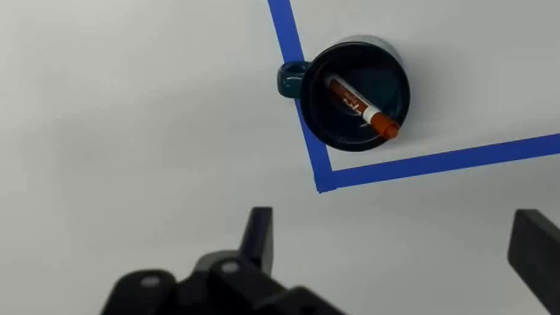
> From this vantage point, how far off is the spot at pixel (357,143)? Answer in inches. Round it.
17 in
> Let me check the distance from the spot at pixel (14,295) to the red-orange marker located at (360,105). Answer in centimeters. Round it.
69 cm
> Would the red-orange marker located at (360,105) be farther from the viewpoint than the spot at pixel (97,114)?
nope
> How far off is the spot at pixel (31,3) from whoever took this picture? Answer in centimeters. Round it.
55 cm
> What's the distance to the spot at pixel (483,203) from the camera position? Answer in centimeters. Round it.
51 cm
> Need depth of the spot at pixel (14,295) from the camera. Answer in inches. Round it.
30 in
